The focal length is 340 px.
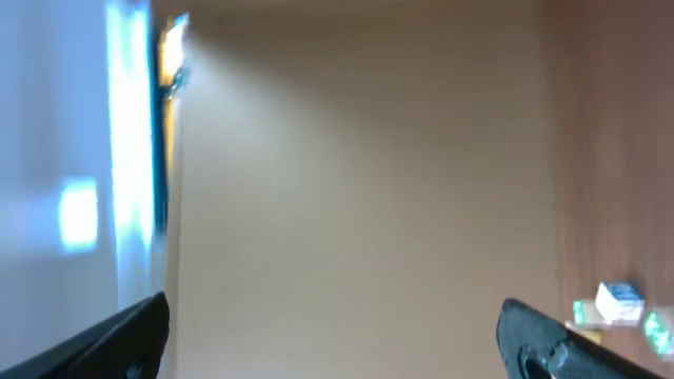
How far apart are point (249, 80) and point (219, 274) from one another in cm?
40.6

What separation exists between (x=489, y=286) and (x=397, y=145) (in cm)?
30.1

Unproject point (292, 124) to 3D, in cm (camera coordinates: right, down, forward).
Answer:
(-8.3, -12.8, 68.8)

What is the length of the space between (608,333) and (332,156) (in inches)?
19.57

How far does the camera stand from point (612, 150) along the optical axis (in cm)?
42.1

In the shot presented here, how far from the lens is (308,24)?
695mm

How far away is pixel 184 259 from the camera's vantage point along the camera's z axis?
2.353ft

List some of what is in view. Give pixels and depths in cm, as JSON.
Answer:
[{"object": "blurred cubes", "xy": [618, 301], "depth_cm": 37.9}]

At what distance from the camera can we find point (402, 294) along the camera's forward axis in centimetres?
62.8

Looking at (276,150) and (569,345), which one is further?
(276,150)

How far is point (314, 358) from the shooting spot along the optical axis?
65.2cm

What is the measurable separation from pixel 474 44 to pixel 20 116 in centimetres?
79.4

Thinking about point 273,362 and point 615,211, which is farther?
point 273,362

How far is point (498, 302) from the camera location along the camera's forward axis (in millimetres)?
597

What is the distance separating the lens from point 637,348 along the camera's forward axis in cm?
39.0

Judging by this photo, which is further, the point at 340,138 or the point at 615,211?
the point at 340,138

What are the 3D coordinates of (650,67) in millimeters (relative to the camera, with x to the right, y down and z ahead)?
(330, -126, 353)

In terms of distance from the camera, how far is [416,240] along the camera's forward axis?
62.9 centimetres
